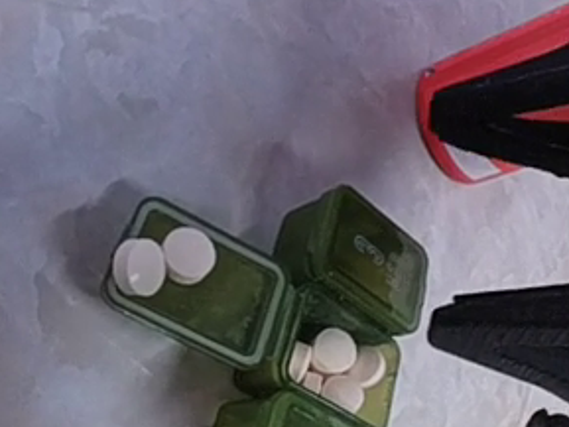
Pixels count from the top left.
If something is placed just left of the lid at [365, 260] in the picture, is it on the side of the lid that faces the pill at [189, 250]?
yes
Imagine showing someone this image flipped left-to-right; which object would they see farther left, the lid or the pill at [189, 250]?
the lid
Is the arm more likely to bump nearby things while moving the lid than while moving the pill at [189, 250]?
yes
